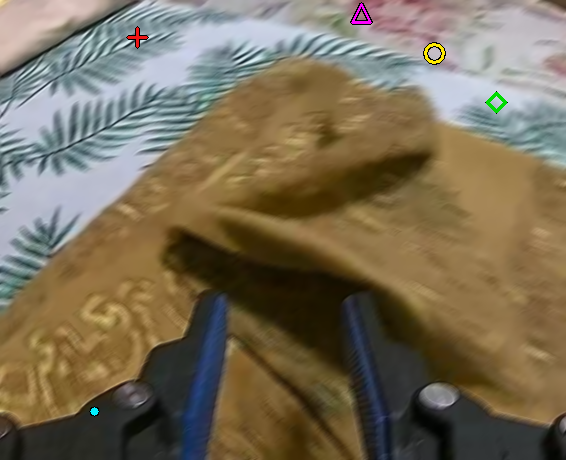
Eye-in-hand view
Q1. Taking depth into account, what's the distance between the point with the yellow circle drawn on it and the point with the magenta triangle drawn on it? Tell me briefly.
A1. About 9.2 in.

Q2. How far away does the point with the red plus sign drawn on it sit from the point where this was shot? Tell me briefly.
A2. Depth: 16.4 in.

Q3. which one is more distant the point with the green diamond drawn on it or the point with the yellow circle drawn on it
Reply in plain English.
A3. Looks like the point with the yellow circle drawn on it.

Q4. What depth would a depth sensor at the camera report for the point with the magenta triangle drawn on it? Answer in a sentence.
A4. It's 42.0 in away.

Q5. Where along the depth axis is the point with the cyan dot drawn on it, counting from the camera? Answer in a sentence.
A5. The depth is 3.0 in.

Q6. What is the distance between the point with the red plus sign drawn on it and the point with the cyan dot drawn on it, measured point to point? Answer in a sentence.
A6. I get 16.3 in.

